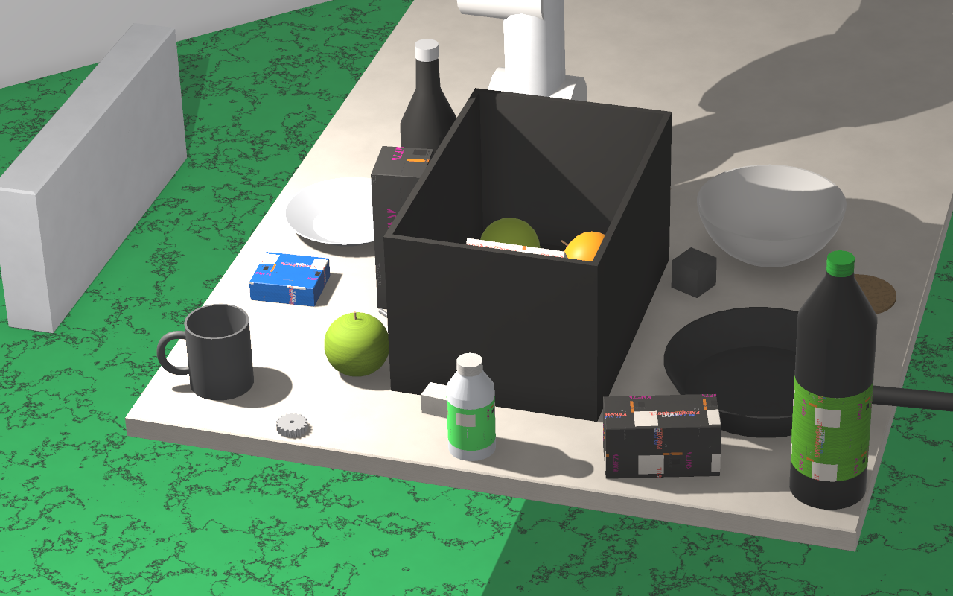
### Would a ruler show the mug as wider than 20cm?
No

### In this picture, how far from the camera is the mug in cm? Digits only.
327

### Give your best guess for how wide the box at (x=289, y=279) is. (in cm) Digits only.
9

